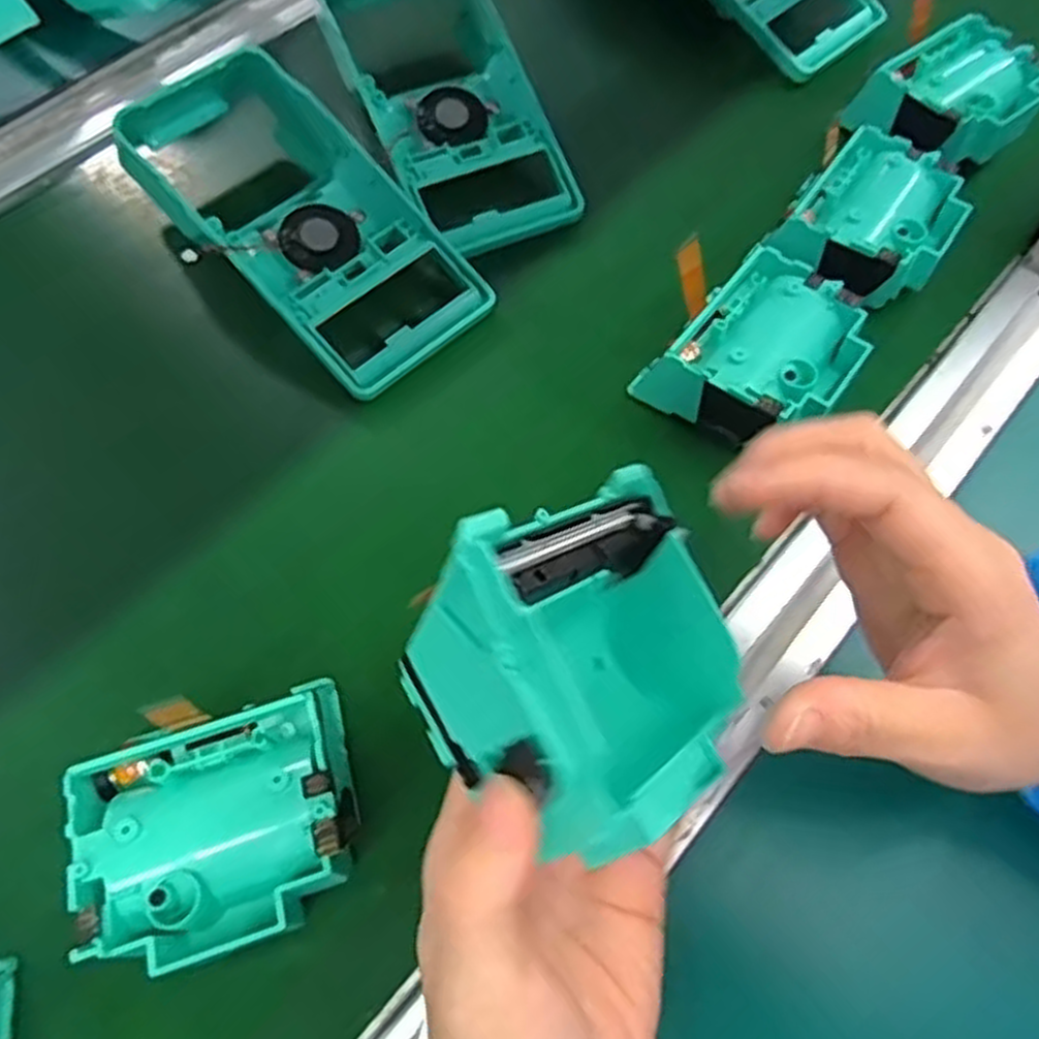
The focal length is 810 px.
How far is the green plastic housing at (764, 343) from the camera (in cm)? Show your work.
Opposite edges: (834, 281), (697, 428)
True span ≈ 8.4 cm
Span in pixels = sqrt((834 - 697)^2 + (428 - 281)^2) = 201 px
Depth = focal length * true span / span in pixels = 810 * 8.4 / 201 = 33.9 cm
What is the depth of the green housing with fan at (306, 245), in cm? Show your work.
Opposite edges: (172, 81), (428, 357)
True span ≈ 17.4 cm
Span in pixels = sqrt((428 - 172)^2 + (357 - 81)^2) = 376 px
Depth = focal length * true span / span in pixels = 810 * 17.4 / 376 = 37.5 cm
